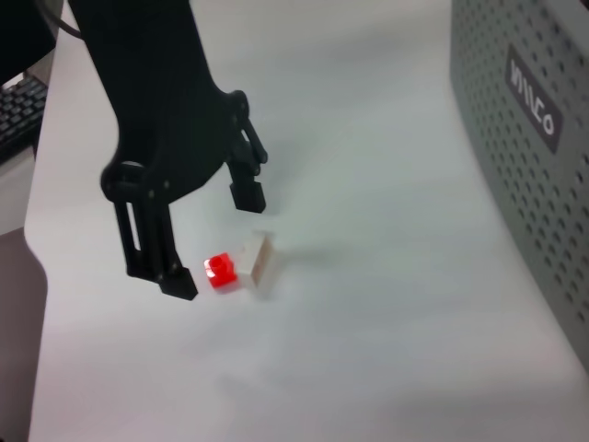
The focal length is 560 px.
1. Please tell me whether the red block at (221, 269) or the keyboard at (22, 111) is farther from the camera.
the keyboard
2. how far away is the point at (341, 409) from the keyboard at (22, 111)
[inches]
26.3 inches
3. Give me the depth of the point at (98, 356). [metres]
0.322 metres
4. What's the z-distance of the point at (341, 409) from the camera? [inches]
11.0 inches
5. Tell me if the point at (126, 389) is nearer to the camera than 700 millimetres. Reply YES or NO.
YES
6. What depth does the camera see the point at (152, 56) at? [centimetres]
20.2 centimetres
